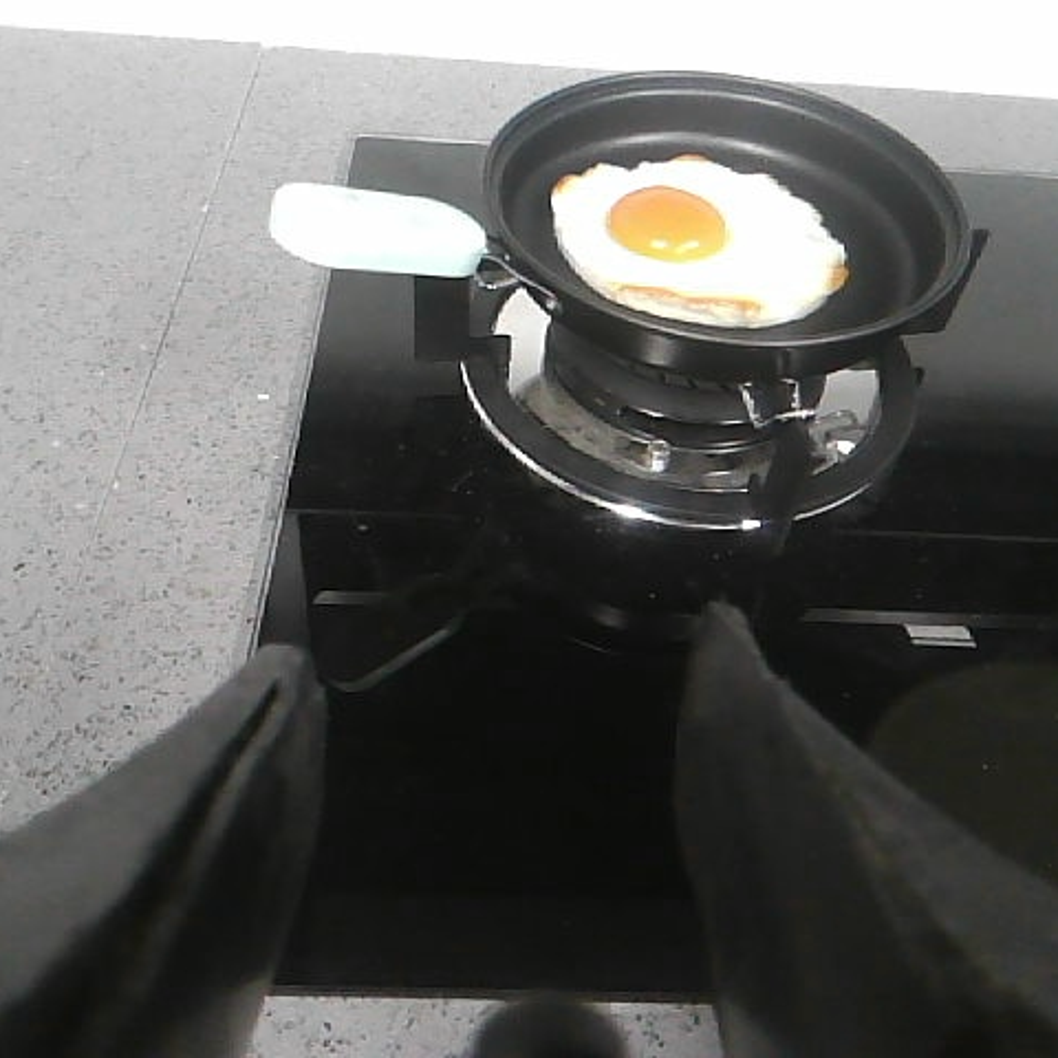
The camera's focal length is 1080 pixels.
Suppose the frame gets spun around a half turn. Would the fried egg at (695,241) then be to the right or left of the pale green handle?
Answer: left
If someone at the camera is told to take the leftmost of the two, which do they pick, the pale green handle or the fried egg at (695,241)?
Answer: the pale green handle
